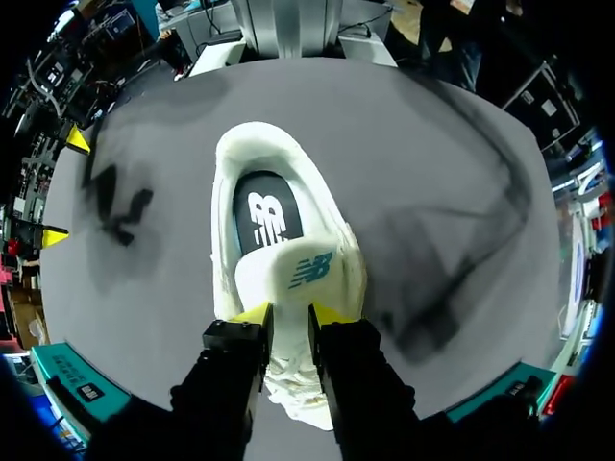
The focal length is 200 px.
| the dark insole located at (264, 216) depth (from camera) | 0.176 metres |
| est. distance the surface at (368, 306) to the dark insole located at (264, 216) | 0.144 metres |
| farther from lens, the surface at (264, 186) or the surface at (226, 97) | the surface at (226, 97) |
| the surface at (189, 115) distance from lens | 0.251 metres |
